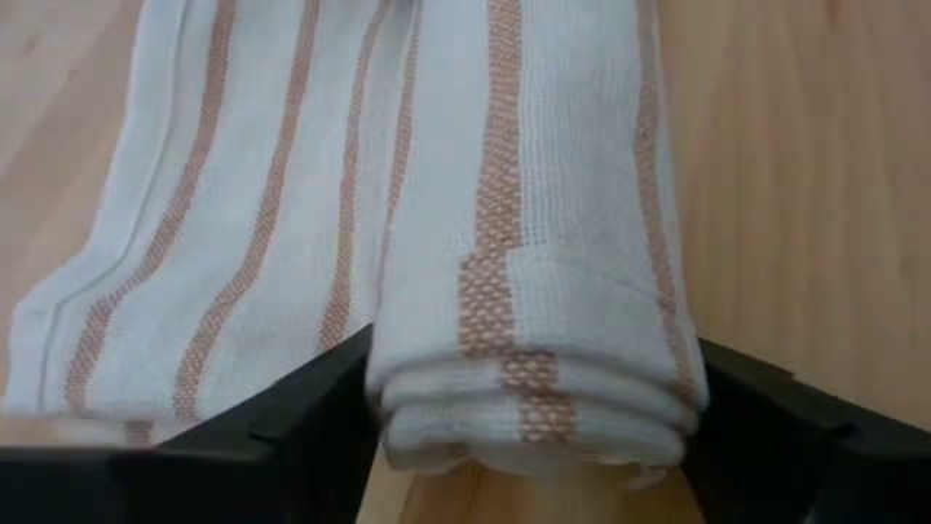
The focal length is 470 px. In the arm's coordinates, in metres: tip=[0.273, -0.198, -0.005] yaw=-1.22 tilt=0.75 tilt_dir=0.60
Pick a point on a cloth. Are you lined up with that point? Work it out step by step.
Cloth: at (505, 256)
Going straight down, the gripper lands at: (513, 350)
Gap right in the image ≈ 0.005 m
Gap up in the image ≈ 0.006 m
Image right, in the arm's axes = (cos(yaw), sin(yaw)) = (cos(-1.22), sin(-1.22)) = (0.344, -0.939)
Image up, in the arm's axes = (-sin(yaw), cos(yaw)) = (0.939, 0.344)
Move = gap right × image right + gap up × image up = 0.005 × (0.344, -0.939) + 0.006 × (0.939, 0.344) = (0.007, -0.003) m
Target = tip + move = (0.273, -0.198) + (0.007, -0.003) = (0.280, -0.201) m
Length of the move = √(0.007² + (-0.003)²) = 0.008 m
Lined up (within 0.02 m)? 0.008 < 0.02, so yes
